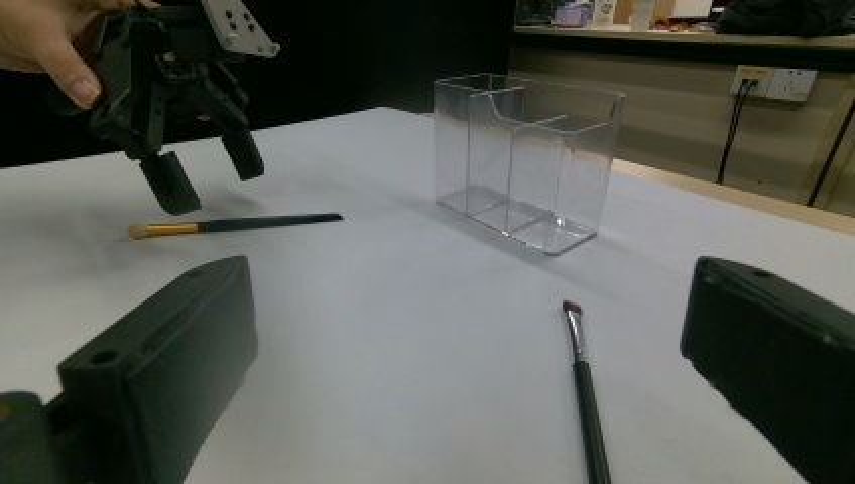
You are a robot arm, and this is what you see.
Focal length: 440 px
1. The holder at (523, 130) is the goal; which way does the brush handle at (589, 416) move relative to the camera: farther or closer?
farther
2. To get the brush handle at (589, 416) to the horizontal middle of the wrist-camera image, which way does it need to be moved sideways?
left
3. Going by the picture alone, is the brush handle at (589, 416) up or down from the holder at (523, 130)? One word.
down
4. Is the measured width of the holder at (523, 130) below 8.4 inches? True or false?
true
